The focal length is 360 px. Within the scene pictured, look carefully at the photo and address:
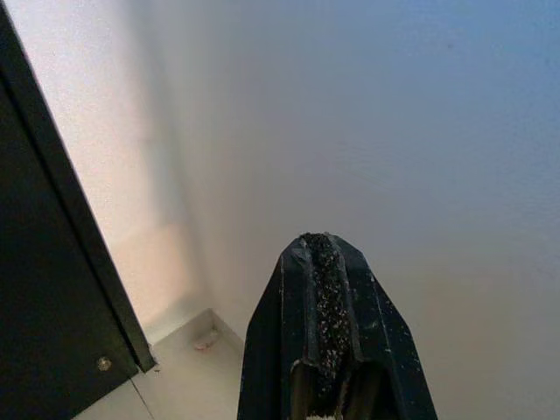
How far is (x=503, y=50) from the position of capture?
9.87 inches

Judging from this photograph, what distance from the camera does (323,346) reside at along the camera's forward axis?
2.66 inches

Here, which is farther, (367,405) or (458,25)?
(458,25)

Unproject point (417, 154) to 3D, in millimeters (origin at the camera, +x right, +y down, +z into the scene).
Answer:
(130, -52, 334)

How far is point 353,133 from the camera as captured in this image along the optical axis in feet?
1.25

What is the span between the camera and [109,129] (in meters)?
0.67

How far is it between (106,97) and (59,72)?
0.08 m

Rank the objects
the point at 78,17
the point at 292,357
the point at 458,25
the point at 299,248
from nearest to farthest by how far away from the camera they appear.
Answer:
the point at 292,357 < the point at 299,248 < the point at 458,25 < the point at 78,17

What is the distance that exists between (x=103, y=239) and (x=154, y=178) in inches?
6.44

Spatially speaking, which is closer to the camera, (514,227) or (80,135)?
(514,227)

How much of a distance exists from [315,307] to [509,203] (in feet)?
0.92

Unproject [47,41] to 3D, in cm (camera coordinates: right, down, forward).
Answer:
(-36.0, -26.2, 55.4)

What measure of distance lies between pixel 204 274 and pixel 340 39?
0.73 metres

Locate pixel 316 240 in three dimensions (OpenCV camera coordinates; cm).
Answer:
(1.0, 0.8, 9.7)

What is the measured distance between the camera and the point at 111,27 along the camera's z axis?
0.60 m

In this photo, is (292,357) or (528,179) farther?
(528,179)

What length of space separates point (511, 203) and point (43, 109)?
26.01 inches

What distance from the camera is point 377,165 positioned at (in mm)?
375

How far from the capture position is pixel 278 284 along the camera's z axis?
8.1cm

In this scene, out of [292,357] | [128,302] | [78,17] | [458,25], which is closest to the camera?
[292,357]

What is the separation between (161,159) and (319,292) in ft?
2.44

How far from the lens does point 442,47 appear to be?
0.28m

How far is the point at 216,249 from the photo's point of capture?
823 millimetres
